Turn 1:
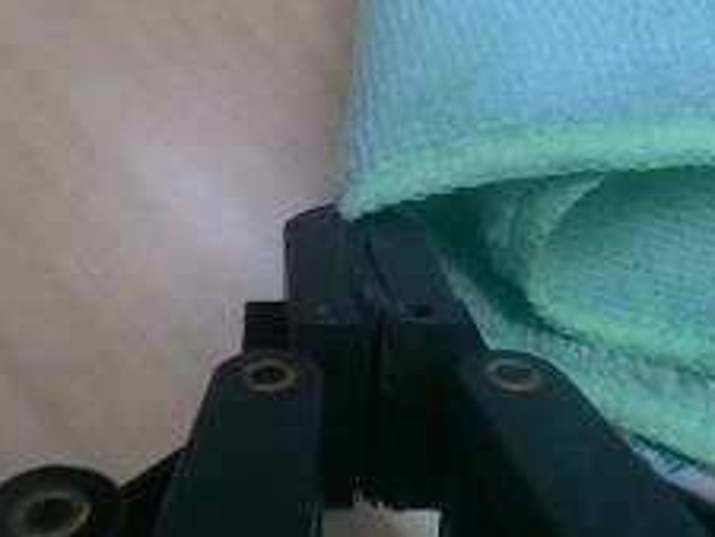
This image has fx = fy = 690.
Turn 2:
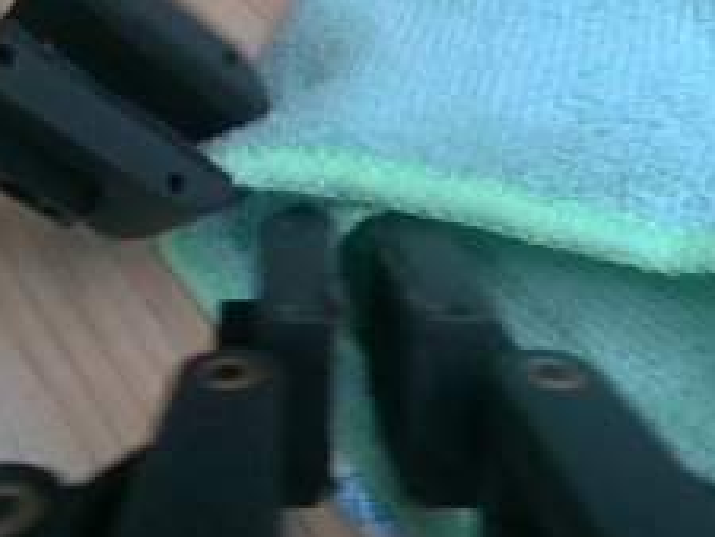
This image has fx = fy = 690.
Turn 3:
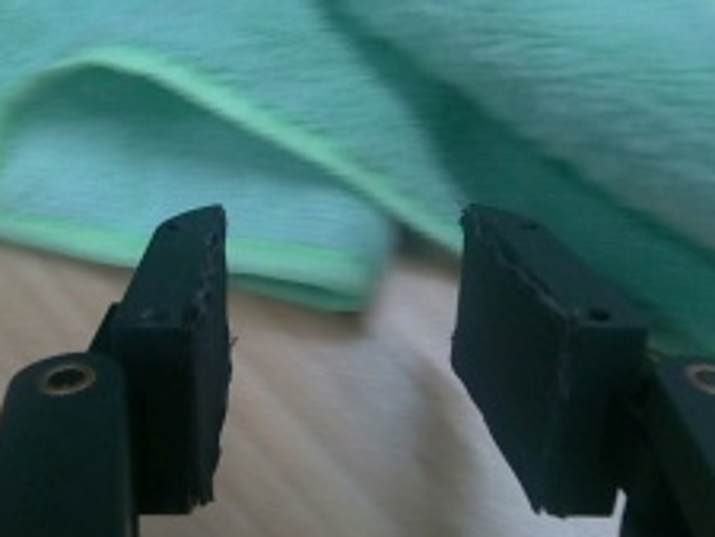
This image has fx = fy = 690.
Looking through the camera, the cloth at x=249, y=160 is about 6 in away.
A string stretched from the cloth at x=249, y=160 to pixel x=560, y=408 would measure 3 in.
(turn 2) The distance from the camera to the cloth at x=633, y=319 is 4 in.
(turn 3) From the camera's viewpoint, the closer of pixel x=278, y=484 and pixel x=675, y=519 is pixel x=675, y=519.
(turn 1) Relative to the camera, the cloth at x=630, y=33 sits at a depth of 4 in.
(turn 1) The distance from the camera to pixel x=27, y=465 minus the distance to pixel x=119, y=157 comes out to -1 in.
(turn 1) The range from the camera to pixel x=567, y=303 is 4 in.
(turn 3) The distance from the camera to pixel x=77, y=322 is 6 in.
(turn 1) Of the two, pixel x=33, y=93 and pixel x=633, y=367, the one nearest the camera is pixel x=633, y=367.
